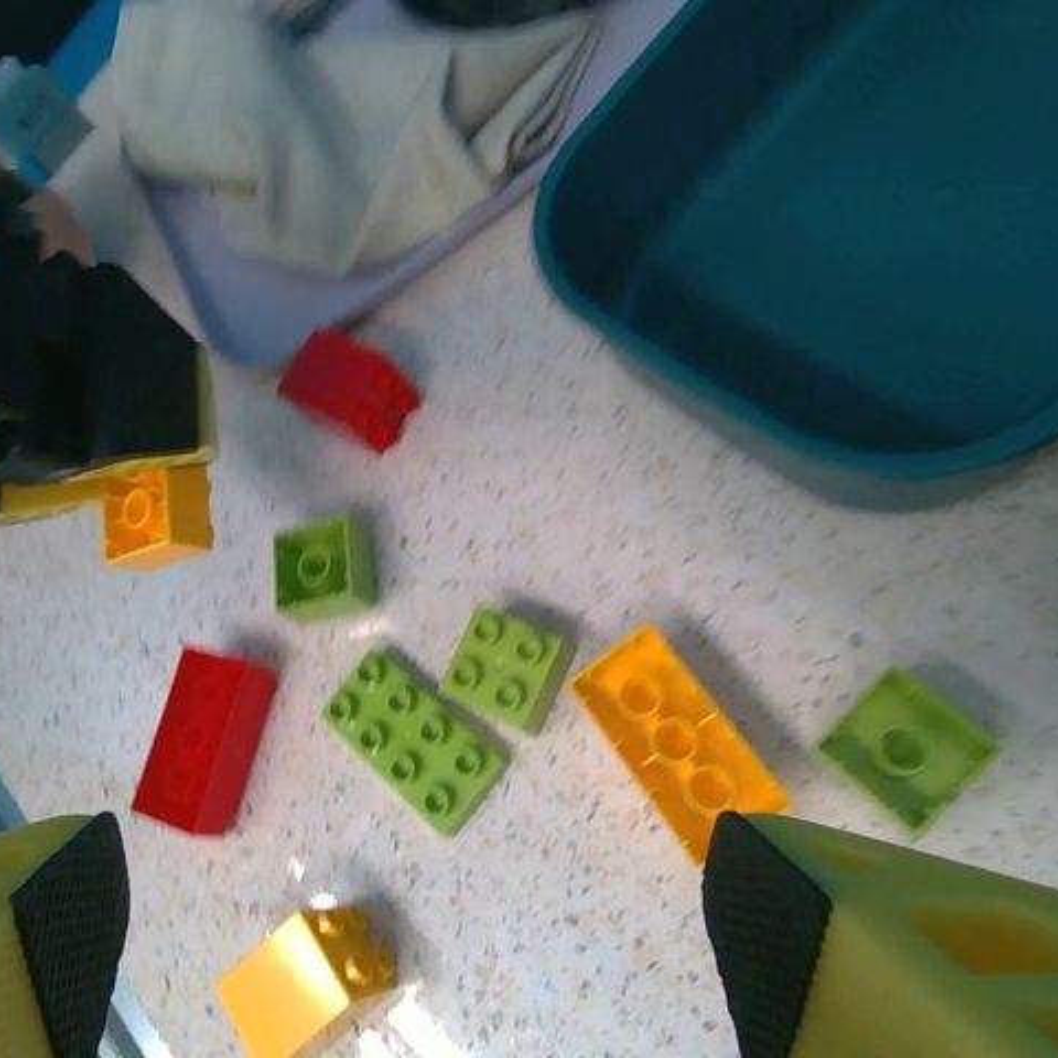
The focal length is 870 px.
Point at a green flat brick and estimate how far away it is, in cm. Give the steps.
Position in the image: (417, 741)
Opposite edges: (349, 679), (482, 799)
Apparent span = √((482 - 349)² + (799 - 679)²) = 179 px
Real span ≈ 6.3 cm
Distance = focal length · real span / apparent span = 870 · 6.3 / 179 = 30.6 cm
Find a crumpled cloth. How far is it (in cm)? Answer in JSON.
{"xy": [333, 111], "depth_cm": 38.5}
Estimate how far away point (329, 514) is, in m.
0.347
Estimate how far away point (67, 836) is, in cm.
8.2
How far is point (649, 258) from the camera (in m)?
0.316
